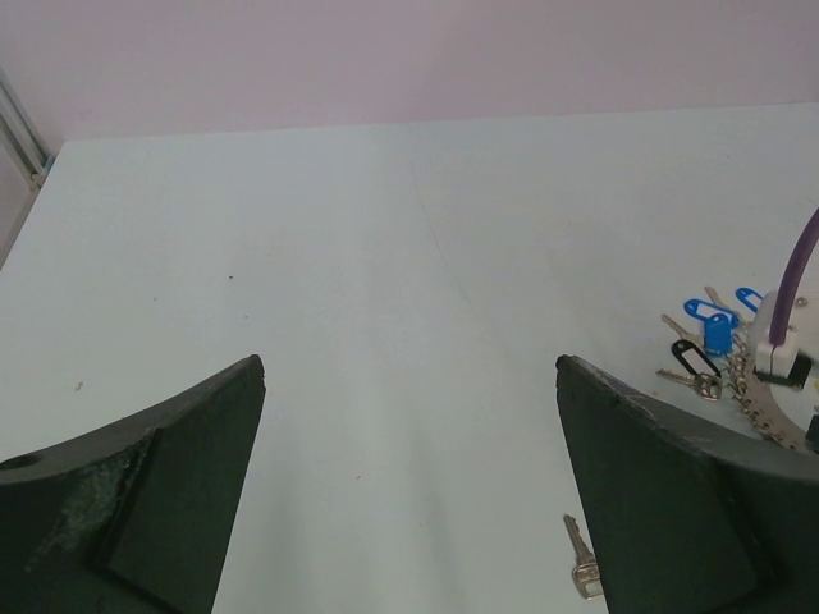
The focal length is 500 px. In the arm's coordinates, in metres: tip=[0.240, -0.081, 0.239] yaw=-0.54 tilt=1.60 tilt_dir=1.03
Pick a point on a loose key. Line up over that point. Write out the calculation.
Loose key: pixel (582, 572)
Spot straight below the gripper: (398, 573)
Error right in the picture ≈ 0.122 m
Error up in the picture ≈ 0.001 m
Picture right, in the arm's axes = (cos(yaw), sin(yaw)) = (cos(-0.54), sin(-0.54)) = (0.858, -0.514)
Picture up, in the arm's axes = (-sin(yaw), cos(yaw)) = (0.514, 0.858)
Move = error right × picture right + error up × picture up = 0.122 × (0.858, -0.514) + 0.001 × (0.514, 0.858) = (0.105, -0.062) m
New position = tip + move = (0.240, -0.081) + (0.105, -0.062) = (0.345, -0.143) m
Distance to move = √(0.105² + (-0.062)²) = 0.122 m
Lined up already (within 0.02 m)? 0.122 ≥ 0.02, so no
